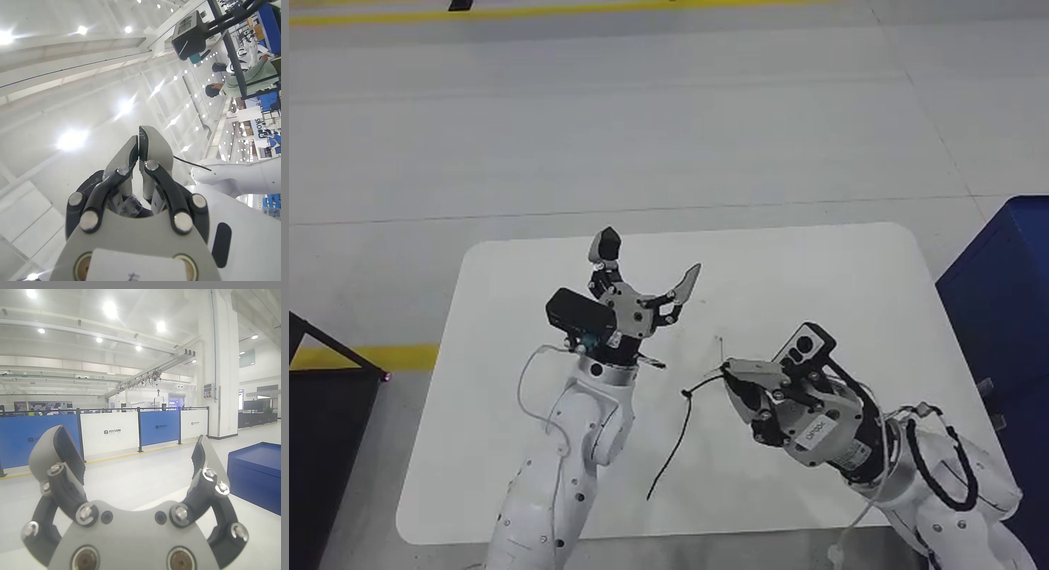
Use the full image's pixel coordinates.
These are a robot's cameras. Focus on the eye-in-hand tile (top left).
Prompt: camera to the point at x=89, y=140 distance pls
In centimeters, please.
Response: 347.1cm

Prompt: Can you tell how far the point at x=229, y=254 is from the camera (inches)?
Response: 7.8in

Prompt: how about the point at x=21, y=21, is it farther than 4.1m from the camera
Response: No

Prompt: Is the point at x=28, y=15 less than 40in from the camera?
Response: No

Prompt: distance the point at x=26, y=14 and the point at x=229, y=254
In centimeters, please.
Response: 424.2cm

